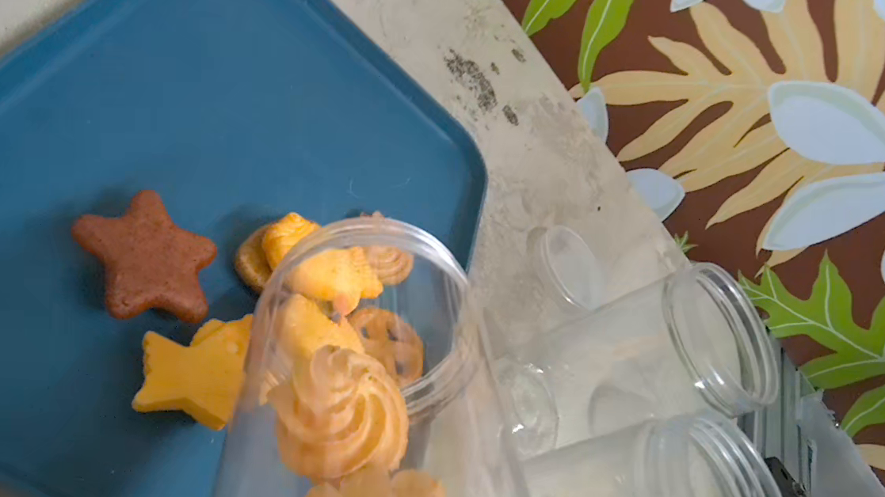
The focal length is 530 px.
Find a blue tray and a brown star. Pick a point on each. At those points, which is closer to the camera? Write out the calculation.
Blue tray: at (207, 86), depth: about 26.4 cm
Brown star: at (154, 258), depth: about 19.5 cm
Compare the depths: 19.5 < 26.4
Answer: brown star
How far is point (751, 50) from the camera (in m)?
0.509
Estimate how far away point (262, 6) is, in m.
0.312
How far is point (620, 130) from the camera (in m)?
0.607
